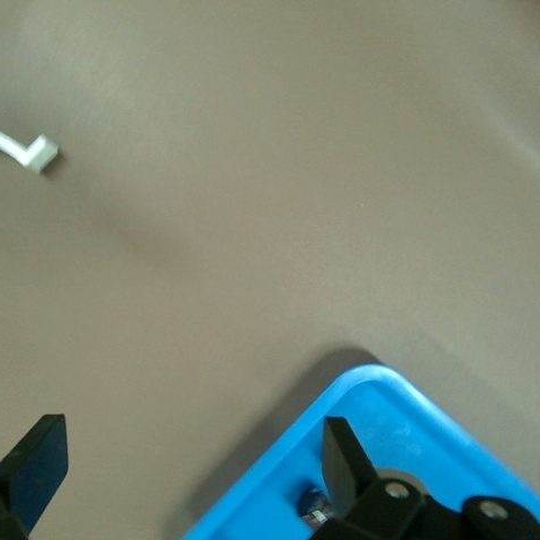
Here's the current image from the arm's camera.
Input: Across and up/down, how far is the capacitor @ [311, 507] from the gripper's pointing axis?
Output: The alignment correction needed for the capacitor @ [311, 507] in the end effector's frame is 8.5 cm to the right and 15.2 cm down.
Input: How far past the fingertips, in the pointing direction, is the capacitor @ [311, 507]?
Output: Along the gripper's pointing direction, the capacitor @ [311, 507] lies ahead of the fingertips by 19.0 cm.
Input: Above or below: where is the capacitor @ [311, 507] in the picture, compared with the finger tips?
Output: In the picture, the capacitor @ [311, 507] is below the finger tips.
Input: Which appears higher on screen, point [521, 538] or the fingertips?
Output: In the image, the fingertips appear higher than point [521, 538].
